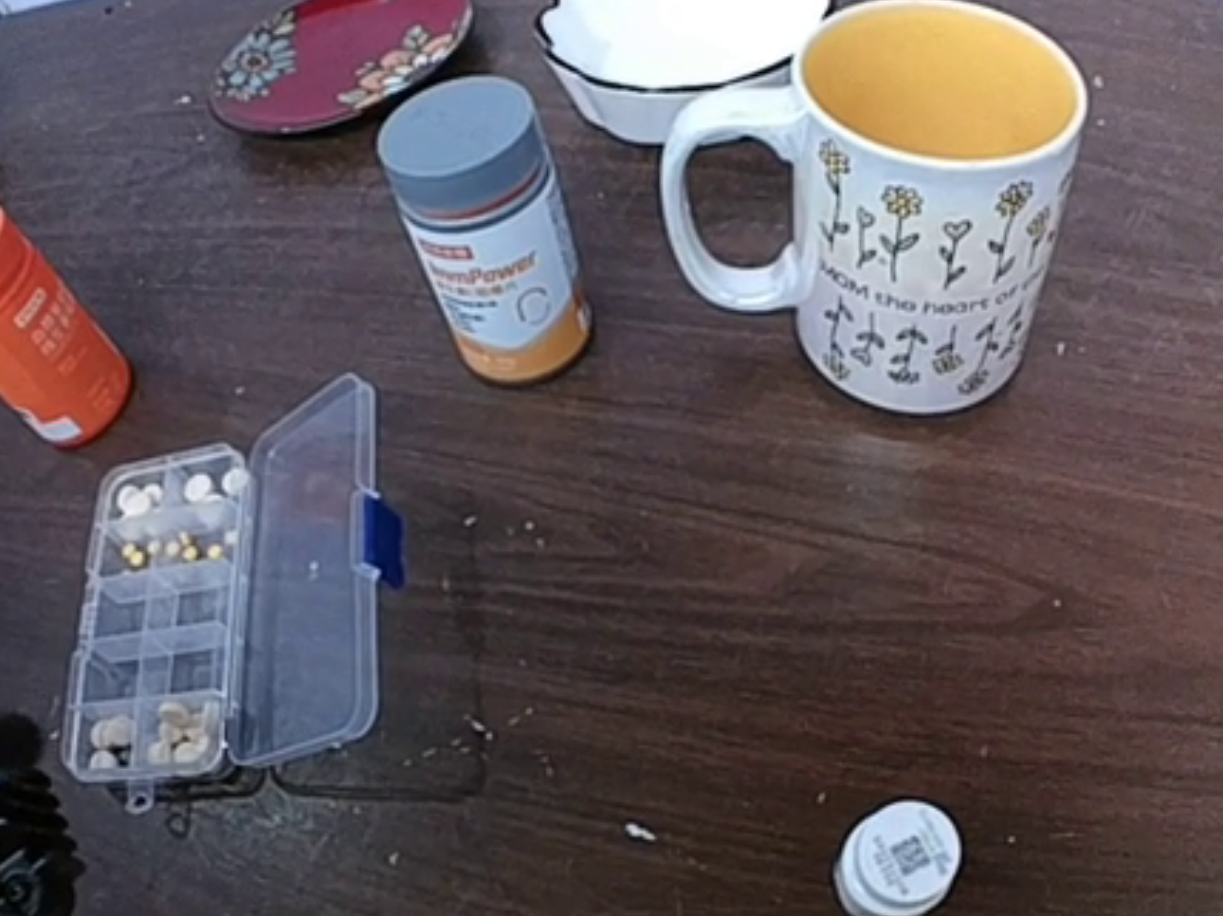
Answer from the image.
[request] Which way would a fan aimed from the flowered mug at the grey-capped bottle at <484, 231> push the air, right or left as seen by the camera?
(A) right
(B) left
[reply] B
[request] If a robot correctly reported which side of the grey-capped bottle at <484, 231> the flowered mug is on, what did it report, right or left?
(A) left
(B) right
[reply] B
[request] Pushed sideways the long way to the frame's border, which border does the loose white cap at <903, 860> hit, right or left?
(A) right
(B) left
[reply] B
